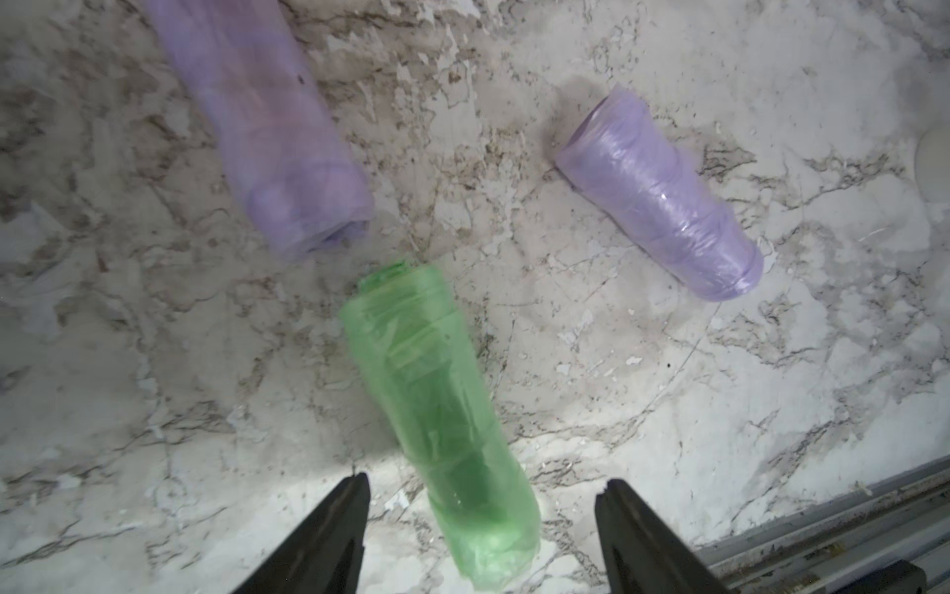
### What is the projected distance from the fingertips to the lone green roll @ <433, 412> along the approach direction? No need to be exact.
23 millimetres

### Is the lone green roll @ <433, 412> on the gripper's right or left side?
left

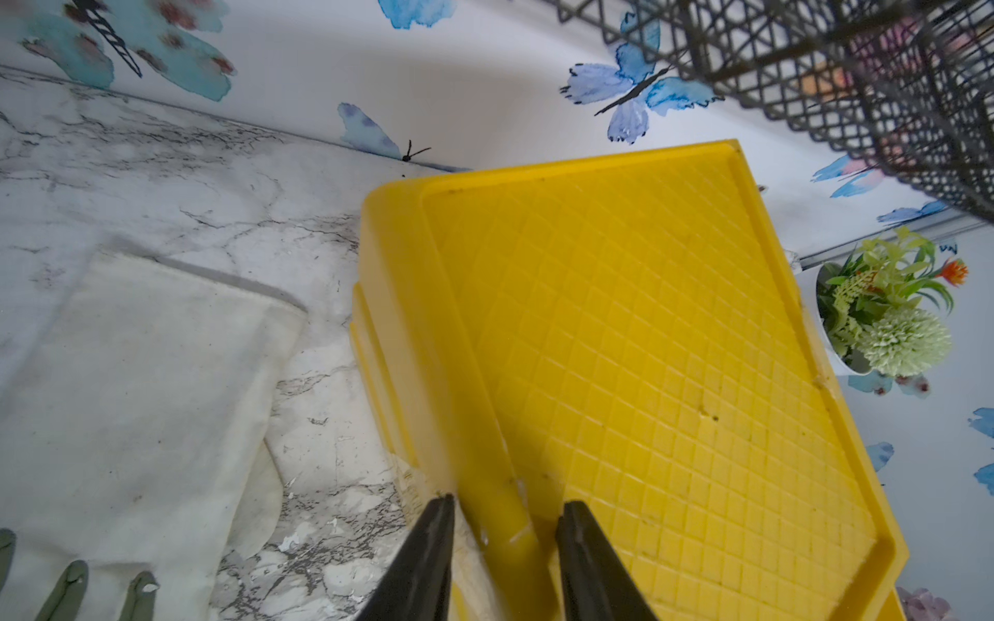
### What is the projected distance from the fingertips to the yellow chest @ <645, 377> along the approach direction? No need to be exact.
39 millimetres

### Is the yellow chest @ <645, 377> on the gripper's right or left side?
right

